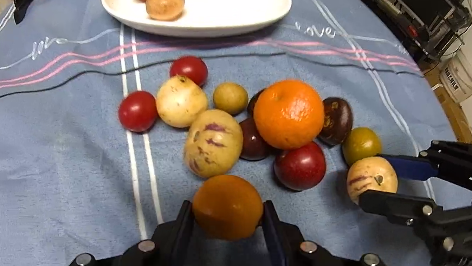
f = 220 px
1. Determine whether the small orange fruit at (227,207) is narrower than 8.1 cm. Yes or no?
yes
2. Which lies at a shorter distance from the camera: the white plate at (227,15) or the blue cloth at (51,173)?
blue cloth
3. At what distance from the camera does the small orange fruit at (227,207) appear, in cm? No need to be exact.
10
